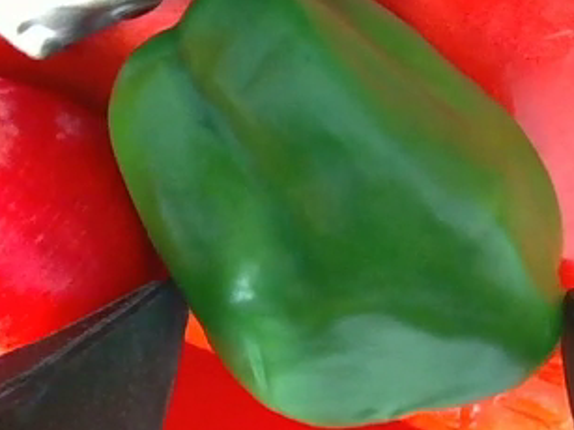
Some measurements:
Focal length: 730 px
Of pixel 70,36 and the glossy green pepper at 337,200, the more distant from the viewpoint is pixel 70,36.
Of pixel 58,113 and pixel 189,208, the more distant from the viewpoint is pixel 58,113.
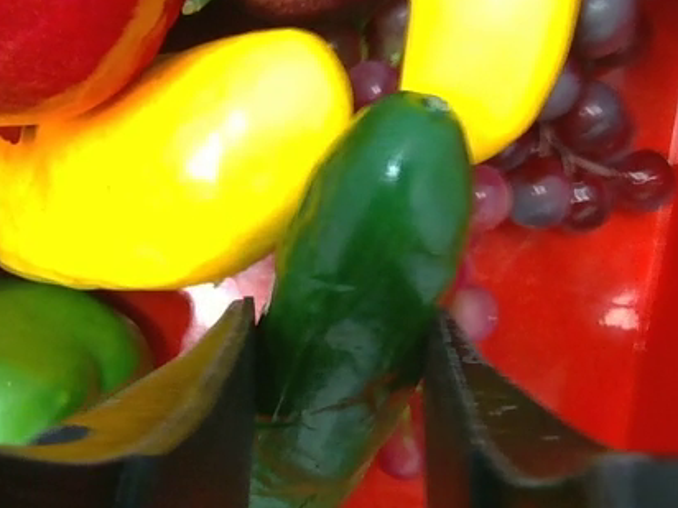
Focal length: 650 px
Of pixel 395,278 and pixel 134,418, the more distant from the viewpoint is pixel 395,278.
Of the long dark green vegetable at 362,239 and pixel 612,152, the more distant from the viewpoint is pixel 612,152.
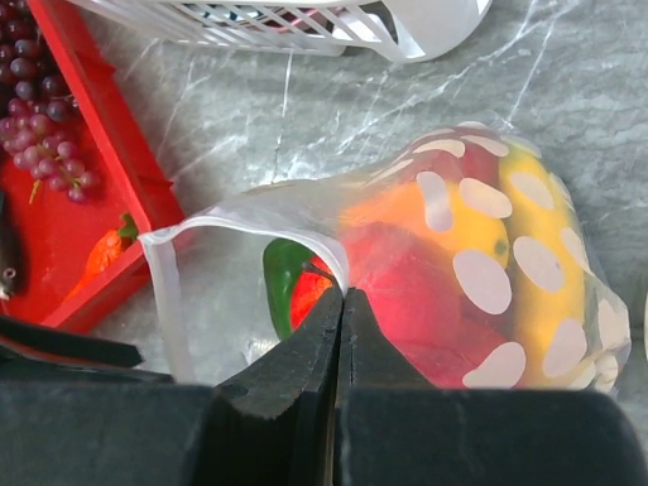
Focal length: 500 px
Of pixel 42,183 and pixel 287,23, the more distant from the viewpoint is pixel 42,183.
Of pixel 106,78 and pixel 368,128, the more distant from the viewpoint is pixel 106,78.
